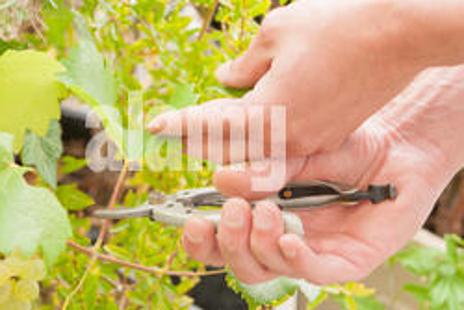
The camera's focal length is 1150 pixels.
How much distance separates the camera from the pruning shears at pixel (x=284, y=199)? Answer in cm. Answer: 71.6 cm, roughly.
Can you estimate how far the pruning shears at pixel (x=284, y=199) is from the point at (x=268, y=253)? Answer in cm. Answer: It comes to 6.6 cm.
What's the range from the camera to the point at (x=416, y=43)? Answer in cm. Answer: 64.4 cm, roughly.
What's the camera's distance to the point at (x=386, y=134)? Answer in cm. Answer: About 79.2 cm.
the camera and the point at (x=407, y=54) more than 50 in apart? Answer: Nope
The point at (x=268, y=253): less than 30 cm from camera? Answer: Nope
